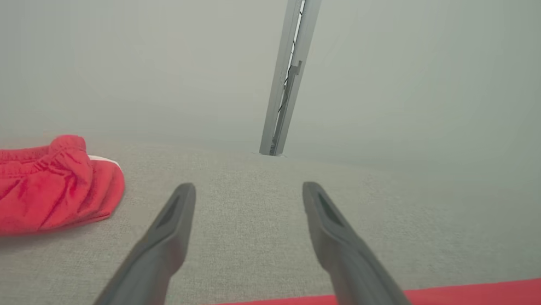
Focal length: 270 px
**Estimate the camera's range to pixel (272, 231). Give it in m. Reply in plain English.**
The camera is separated from pixel (272, 231) by 0.281 metres.

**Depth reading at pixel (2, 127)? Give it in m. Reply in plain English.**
From where the picture was taken, pixel (2, 127) is about 0.639 metres away.

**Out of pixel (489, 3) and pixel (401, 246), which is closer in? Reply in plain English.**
When pixel (489, 3) and pixel (401, 246) are compared by distance to the camera, the closer is pixel (401, 246).

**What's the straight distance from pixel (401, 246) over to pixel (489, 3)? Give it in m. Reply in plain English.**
The distance separating pixel (401, 246) and pixel (489, 3) is roughly 0.712 metres.

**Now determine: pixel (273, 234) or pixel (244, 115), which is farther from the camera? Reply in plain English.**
Given pixel (273, 234) and pixel (244, 115), the farther one from the lens is pixel (244, 115).

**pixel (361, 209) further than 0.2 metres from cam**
Yes.

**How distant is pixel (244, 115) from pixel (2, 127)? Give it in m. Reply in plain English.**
The Euclidean distance from pixel (2, 127) to pixel (244, 115) measures 0.631 metres.

